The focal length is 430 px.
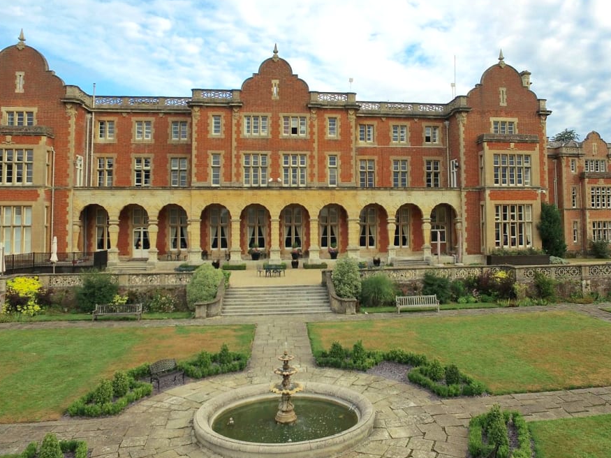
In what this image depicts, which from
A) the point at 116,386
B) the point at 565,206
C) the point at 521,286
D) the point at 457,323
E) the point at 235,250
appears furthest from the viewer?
the point at 565,206

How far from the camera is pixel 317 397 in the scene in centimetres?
1002

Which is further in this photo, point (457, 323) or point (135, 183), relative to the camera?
point (135, 183)

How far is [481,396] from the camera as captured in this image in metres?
9.99

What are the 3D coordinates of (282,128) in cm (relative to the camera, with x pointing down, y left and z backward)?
(-793, 176, -3403)

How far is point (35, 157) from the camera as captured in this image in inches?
1220

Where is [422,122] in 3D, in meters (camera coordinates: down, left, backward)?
(-9.18, -10.06, -36.09)

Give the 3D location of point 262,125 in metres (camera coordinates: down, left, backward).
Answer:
(-8.17, 3.33, -34.00)

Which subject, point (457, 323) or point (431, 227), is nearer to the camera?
point (457, 323)

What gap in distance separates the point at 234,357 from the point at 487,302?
1410 centimetres

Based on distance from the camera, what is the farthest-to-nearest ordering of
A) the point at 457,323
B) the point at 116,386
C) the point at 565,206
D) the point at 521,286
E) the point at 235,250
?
the point at 565,206 > the point at 235,250 > the point at 521,286 > the point at 457,323 > the point at 116,386

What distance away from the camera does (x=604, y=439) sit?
7.59 meters

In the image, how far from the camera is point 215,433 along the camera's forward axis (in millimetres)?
8160

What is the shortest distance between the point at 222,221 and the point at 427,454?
1133 inches

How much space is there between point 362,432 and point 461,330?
30.8ft

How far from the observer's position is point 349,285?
20992 mm

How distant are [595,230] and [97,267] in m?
43.2

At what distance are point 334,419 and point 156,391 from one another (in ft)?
16.2

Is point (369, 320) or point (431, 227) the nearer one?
point (369, 320)

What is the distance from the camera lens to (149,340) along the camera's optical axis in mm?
16012

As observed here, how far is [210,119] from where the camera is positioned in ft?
111

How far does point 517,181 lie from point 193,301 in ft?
85.7

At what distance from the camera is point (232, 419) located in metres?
9.11
